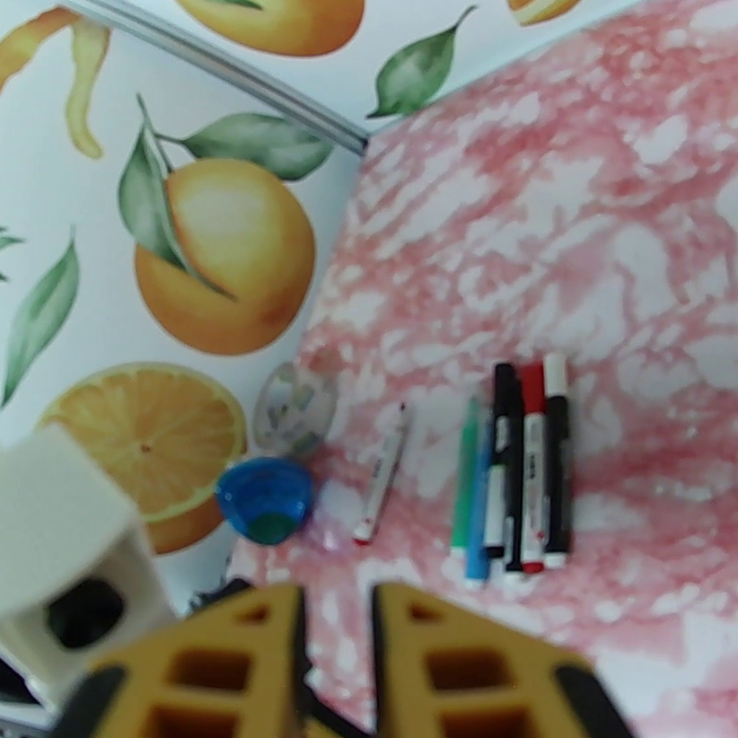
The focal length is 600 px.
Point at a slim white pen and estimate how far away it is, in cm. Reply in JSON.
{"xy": [392, 447], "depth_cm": 50.5}
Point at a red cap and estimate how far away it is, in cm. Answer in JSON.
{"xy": [532, 373], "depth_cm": 40.1}
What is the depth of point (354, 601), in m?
0.48
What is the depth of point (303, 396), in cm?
64.2
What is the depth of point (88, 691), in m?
0.05
